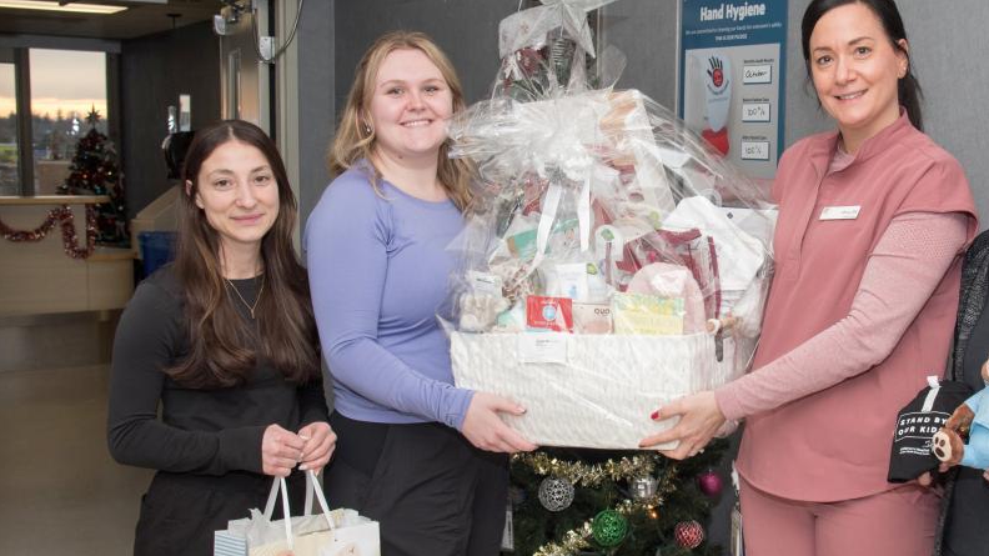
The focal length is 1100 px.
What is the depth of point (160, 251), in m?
7.891
